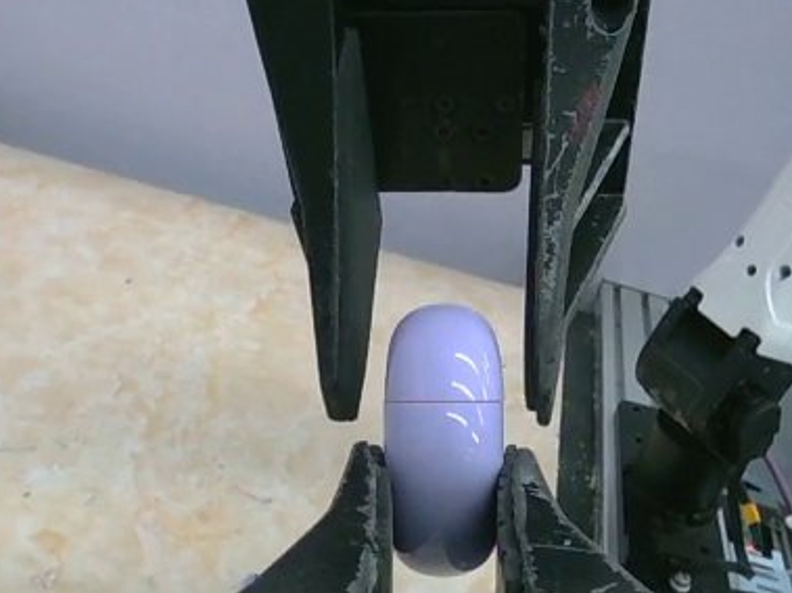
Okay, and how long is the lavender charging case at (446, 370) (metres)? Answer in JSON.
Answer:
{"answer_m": 0.045}
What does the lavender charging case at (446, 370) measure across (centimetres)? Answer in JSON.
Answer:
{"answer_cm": 1.9}
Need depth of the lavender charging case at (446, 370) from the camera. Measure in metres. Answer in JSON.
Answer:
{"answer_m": 0.133}
